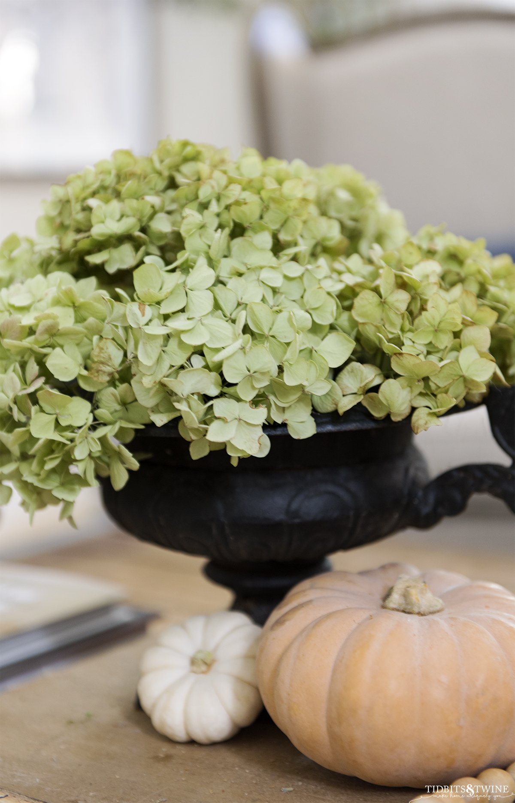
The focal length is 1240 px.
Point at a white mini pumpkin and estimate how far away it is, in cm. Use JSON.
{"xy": [201, 678], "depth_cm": 75.0}
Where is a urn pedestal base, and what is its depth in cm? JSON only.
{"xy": [263, 583], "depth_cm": 80.7}
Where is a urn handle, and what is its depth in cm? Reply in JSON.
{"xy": [472, 474], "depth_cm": 76.8}
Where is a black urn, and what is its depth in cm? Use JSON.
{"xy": [295, 497], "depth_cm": 73.2}
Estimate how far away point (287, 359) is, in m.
0.668
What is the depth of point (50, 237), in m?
0.778
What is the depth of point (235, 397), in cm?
67.4
